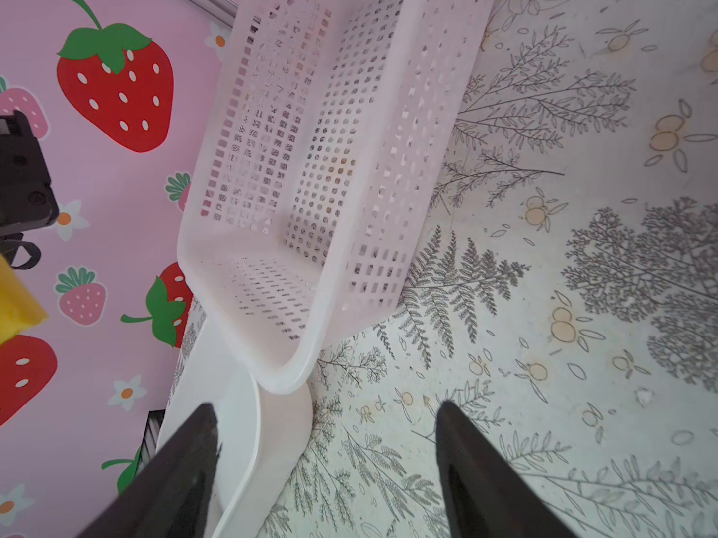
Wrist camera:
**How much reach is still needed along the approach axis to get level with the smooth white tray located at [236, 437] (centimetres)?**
Around 18.8cm to go.

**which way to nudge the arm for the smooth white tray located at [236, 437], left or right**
It's left for the smooth white tray located at [236, 437].

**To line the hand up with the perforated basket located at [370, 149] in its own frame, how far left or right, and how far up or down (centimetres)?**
The alignment correction needed for the perforated basket located at [370, 149] in the end effector's frame is 2.3cm right and 5.0cm up.

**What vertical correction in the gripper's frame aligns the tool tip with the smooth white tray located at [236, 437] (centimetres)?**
The TCP, moving up or down in the gripper's own frame to center on the smooth white tray located at [236, 437], needs to go 29.0cm down.

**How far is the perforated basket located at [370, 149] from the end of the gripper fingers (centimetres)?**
11.0cm from the fingertips.

